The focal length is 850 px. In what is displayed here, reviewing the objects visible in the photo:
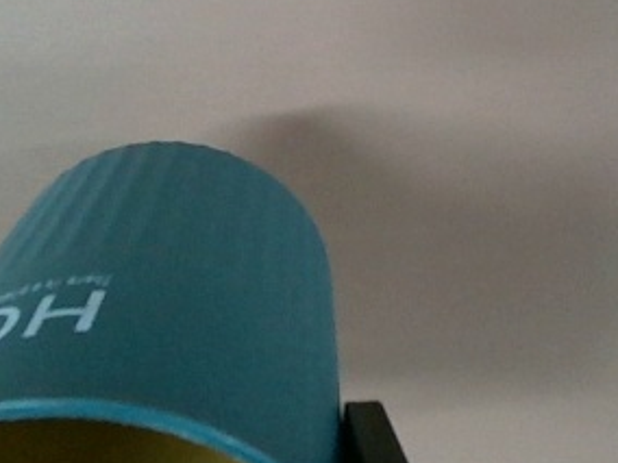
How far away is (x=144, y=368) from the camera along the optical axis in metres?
0.122

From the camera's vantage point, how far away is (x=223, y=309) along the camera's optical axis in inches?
5.46

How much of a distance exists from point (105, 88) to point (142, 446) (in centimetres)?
10.9

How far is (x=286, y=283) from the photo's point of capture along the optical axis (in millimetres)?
158

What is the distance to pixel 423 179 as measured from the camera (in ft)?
0.850

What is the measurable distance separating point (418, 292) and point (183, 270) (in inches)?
5.65

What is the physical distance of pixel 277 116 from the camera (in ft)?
0.842

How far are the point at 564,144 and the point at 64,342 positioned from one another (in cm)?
17.2

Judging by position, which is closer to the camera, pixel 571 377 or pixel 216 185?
pixel 216 185

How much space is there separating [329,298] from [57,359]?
0.226 ft

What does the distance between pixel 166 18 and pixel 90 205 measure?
0.104m

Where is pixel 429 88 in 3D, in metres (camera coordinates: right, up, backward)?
(0.036, 0.043, -0.247)

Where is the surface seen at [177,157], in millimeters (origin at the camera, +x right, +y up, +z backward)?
(-27, 16, -179)

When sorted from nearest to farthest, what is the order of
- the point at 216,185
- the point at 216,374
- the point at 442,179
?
1. the point at 216,374
2. the point at 216,185
3. the point at 442,179

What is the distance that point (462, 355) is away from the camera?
0.283 m

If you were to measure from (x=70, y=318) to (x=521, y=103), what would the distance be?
0.160 metres

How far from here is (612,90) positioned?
0.240 metres

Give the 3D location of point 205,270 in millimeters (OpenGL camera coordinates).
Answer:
(-17, -6, -146)

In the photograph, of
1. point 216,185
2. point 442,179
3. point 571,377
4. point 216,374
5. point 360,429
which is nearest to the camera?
point 216,374

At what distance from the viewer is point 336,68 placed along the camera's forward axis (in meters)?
0.248

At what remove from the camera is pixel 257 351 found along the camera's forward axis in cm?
13.6

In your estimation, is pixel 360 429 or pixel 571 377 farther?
pixel 571 377
